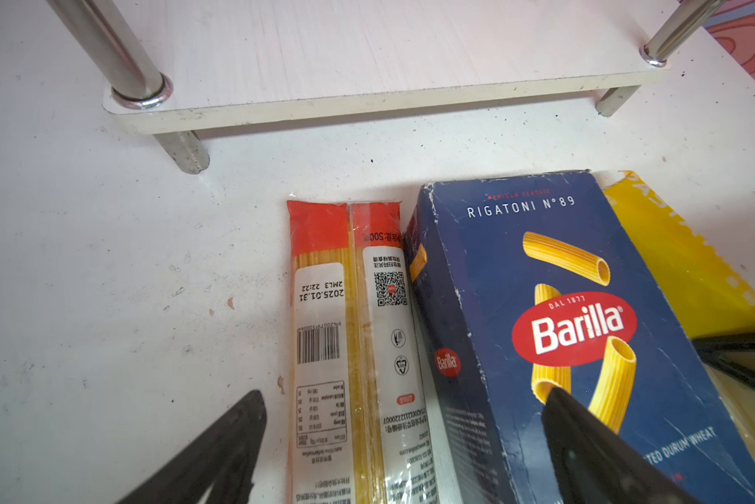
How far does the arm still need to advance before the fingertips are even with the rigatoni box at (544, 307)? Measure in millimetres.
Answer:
The rigatoni box at (544, 307): 69 millimetres.
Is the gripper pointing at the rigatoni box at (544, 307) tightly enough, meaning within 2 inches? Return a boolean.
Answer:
false
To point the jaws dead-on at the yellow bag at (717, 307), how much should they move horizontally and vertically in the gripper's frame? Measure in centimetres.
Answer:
Go 24.9 centimetres to the right and 5.1 centimetres down.
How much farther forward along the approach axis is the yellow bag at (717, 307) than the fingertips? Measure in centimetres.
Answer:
Approximately 11.3 centimetres.
